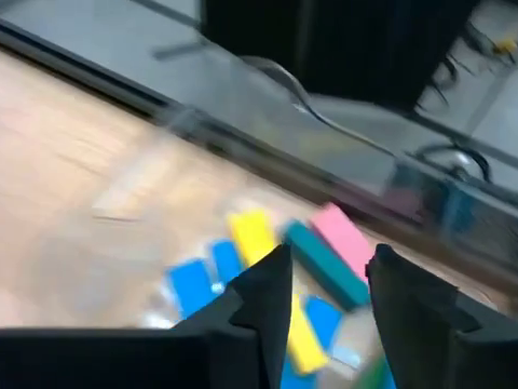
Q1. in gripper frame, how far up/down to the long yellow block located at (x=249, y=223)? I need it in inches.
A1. Down by 1.9 inches.

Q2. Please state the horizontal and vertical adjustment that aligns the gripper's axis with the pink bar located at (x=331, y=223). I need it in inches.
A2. Right by 0.4 inches, then down by 2.1 inches.

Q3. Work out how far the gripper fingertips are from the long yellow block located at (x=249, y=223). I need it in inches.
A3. 5.7 inches.

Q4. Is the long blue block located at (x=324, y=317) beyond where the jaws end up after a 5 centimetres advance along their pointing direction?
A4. Yes.

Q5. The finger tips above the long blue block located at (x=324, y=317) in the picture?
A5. Yes.

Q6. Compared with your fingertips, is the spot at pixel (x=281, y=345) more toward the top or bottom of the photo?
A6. Bottom.

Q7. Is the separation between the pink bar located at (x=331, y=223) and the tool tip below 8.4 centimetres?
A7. No.

